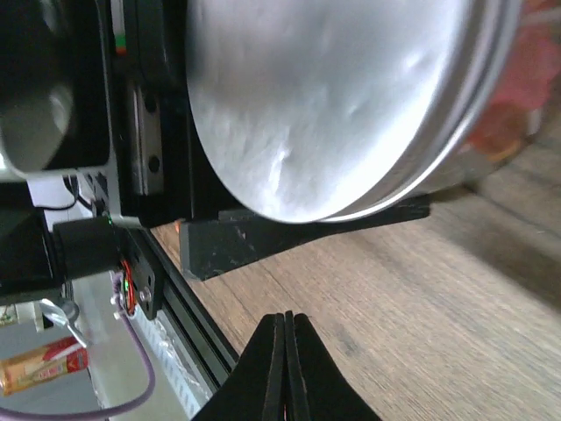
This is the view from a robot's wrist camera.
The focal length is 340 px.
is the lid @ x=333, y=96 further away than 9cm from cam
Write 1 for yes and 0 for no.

0

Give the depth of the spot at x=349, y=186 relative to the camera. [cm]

6cm

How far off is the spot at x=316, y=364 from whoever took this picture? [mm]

64mm

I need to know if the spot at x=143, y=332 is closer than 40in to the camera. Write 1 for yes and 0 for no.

1

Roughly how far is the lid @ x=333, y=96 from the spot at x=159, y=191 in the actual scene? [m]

0.07m

